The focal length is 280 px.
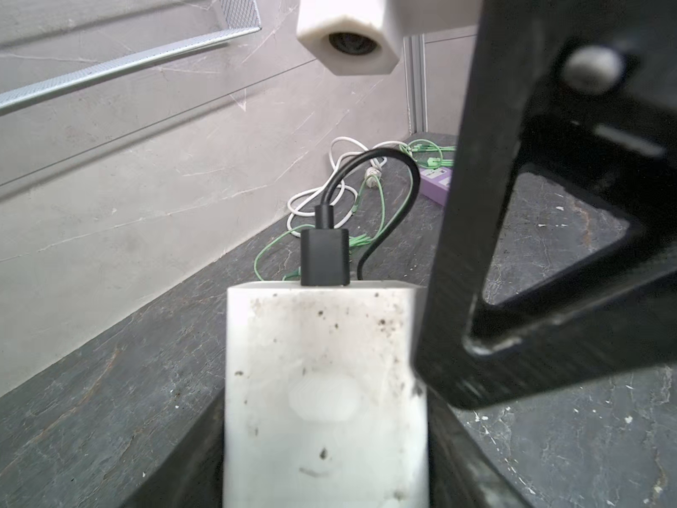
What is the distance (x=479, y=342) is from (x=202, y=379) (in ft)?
1.151

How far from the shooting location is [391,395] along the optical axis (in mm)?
73

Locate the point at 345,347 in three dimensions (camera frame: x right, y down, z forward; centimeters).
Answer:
(0.2, 2.2, 7.4)

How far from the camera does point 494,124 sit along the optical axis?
1.95 inches

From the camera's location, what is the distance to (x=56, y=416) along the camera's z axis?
342 mm

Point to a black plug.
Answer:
(325, 257)

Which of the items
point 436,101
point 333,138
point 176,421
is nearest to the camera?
point 176,421

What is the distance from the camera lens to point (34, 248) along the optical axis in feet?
1.233

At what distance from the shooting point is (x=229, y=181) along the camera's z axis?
20.18 inches

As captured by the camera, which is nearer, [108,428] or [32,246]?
[108,428]

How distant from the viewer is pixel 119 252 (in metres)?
0.441

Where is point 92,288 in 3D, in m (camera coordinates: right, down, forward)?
(-0.387, 0.051, 0.435)

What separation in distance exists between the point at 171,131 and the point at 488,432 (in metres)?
0.531

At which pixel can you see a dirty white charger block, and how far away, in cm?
(325, 374), 7.3 cm

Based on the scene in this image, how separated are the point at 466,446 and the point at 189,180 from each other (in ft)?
1.698

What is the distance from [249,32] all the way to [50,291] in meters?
0.445

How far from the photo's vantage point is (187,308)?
16.99 inches

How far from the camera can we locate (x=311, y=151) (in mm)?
601

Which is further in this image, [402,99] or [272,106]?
[402,99]
